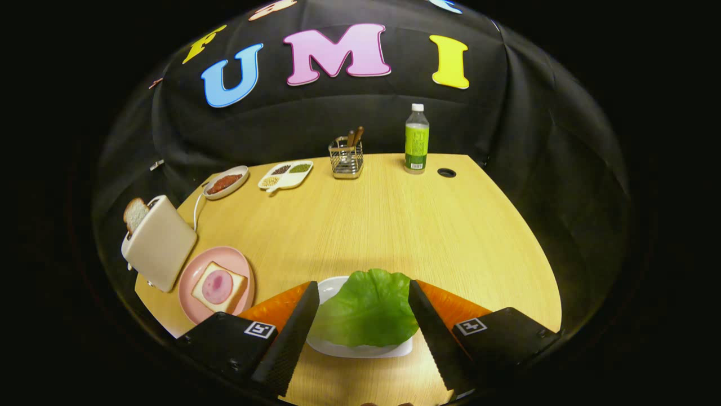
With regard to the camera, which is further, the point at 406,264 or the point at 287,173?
the point at 287,173

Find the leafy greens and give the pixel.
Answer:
(369, 307)

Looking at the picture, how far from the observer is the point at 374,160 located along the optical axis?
1.930 feet

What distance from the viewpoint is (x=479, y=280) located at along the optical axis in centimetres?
23.2

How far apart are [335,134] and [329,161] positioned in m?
0.130

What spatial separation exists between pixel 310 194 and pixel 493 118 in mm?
822

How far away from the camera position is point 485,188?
43.0 centimetres

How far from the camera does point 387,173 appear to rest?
1.688 feet

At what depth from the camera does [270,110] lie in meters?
0.528

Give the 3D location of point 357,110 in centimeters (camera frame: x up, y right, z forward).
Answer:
(40.3, -3.1, 56.4)

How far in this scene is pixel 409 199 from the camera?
410 millimetres

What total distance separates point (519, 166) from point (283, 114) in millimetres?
997

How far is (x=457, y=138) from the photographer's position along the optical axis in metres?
0.654

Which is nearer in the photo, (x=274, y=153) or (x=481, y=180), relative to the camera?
(x=481, y=180)

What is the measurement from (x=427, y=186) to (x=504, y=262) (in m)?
0.281

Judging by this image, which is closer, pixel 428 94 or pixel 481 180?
pixel 481 180

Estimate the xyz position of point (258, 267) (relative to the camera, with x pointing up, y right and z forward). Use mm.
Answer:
(-118, -194, 279)

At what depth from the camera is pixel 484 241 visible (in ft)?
0.964
